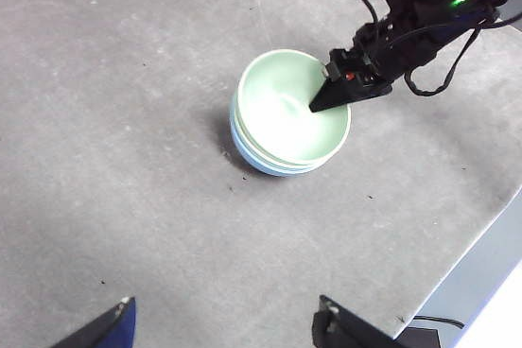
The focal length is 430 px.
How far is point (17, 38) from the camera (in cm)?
63.4
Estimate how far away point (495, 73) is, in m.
0.733
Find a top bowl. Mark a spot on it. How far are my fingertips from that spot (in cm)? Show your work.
Where the fingertips would meet: pixel (226, 311), depth ≈ 13.3 cm
Top bowl: pixel (281, 81), depth ≈ 54.0 cm
Forward = object depth − fingertip depth = 54.0 − 13.3 = 40.7 cm
Right of the fingertips ≈ 6.9 cm
Down from the fingertips ≈ -20.7 cm
Distance = √(forward² + right² + down²) = √(40.7² + 6.9² + (-20.7)²) = 46.2 cm
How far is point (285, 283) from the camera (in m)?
0.488
